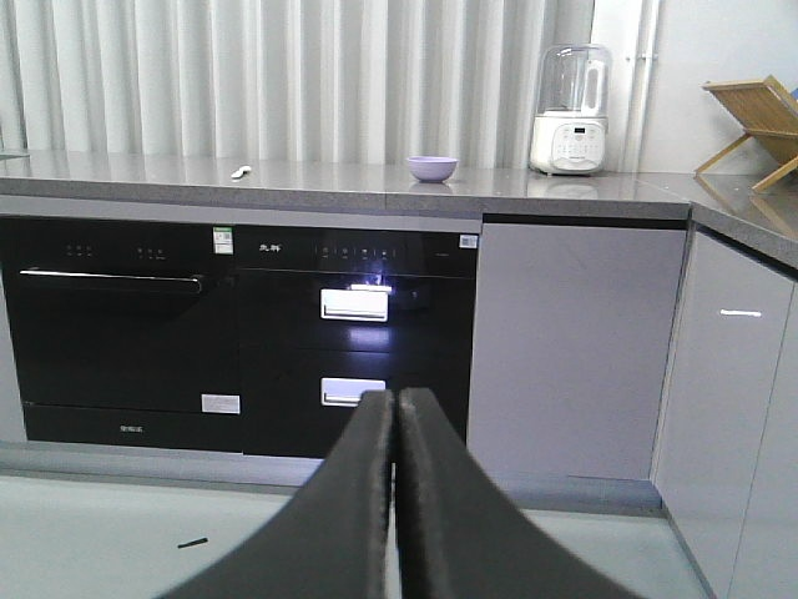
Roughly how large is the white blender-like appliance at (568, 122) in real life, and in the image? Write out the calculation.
True size ≈ 36.3 cm
Opposite edges: (566, 172), (573, 45)
Size in the image = √((573 - 566)² + (172 - 45)²) = 127 px
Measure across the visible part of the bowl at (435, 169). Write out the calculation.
True size ≈ 11.4 cm
Opposite edges: (409, 169), (454, 169)
Size in the image = 454 - 409 = 45 px
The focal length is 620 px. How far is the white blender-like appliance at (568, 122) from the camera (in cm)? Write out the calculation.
Depth = focal length · true size / size in the image = 620 · 36.3 / 127 = 177.2 cm
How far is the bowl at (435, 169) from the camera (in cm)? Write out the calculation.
Depth = focal length · true size / size in the image = 620 · 11.4 / 45 = 157.1 cm
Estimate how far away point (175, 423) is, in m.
1.637
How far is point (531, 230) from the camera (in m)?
1.421
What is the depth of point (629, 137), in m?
1.929
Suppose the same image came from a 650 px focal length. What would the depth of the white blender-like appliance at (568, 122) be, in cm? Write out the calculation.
Depth = focal length · true size / size in the image = 650 · 36.3 / 127 = 185.8 cm
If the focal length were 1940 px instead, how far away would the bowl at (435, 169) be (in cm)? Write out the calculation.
Depth = focal length · true size / size in the image = 1940 · 11.4 / 45 = 491.5 cm
